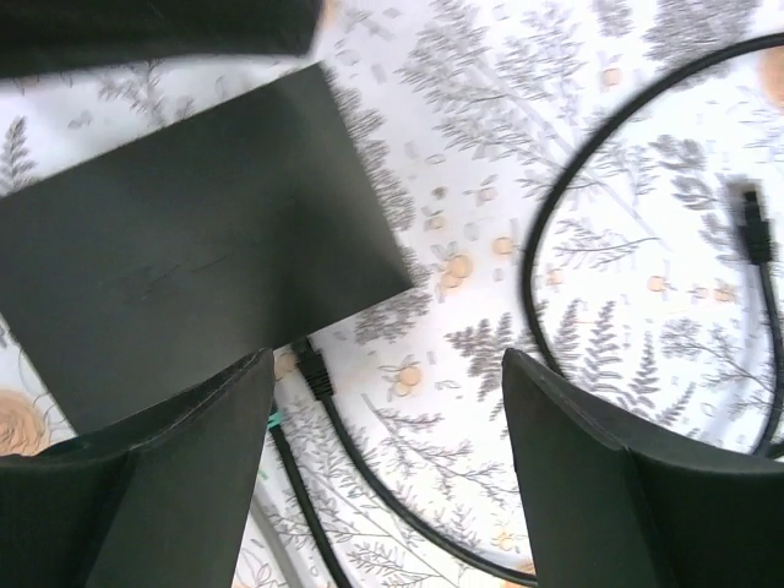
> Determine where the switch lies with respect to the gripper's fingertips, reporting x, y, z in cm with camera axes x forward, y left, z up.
(4.6, 7.8, 4.1)
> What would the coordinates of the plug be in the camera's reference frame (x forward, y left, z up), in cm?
(22.2, 3.7, -3.2)
